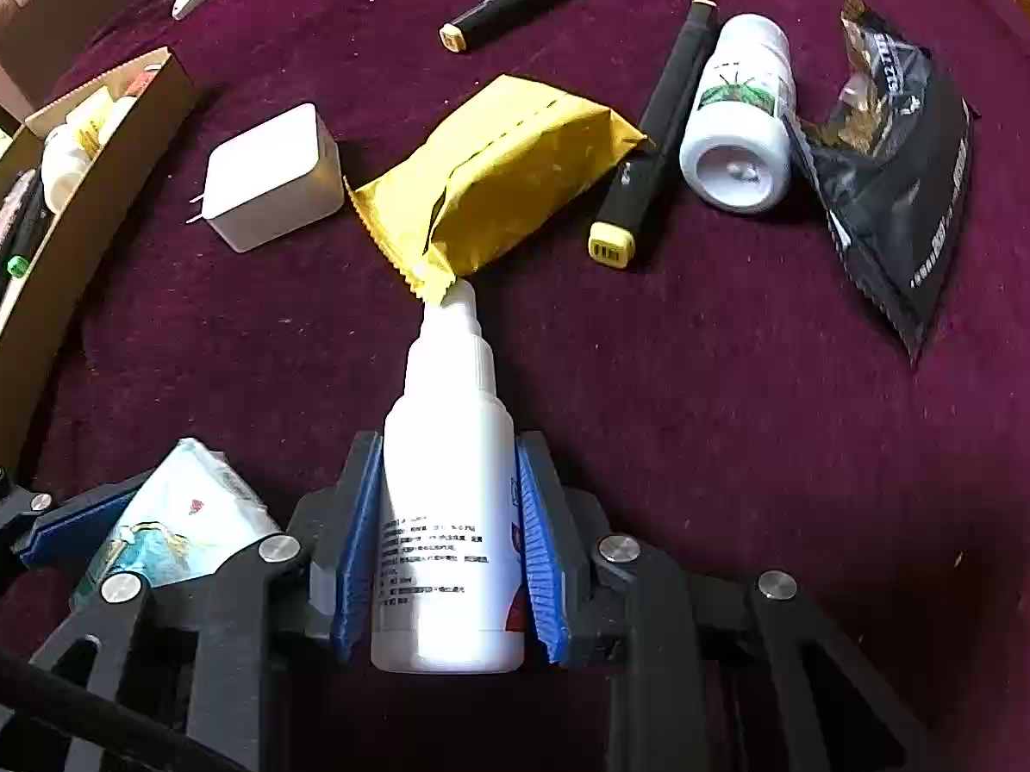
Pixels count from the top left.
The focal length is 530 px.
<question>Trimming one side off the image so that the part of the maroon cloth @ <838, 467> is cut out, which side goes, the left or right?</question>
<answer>right</answer>
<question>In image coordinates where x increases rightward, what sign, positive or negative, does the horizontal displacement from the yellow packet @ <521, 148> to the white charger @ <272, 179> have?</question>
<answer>negative</answer>
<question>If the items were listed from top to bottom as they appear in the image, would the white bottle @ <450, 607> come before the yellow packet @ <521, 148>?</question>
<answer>no</answer>
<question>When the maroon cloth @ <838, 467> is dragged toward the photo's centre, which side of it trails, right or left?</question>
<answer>right</answer>
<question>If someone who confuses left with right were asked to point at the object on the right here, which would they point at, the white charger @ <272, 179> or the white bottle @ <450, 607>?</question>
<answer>the white charger</answer>
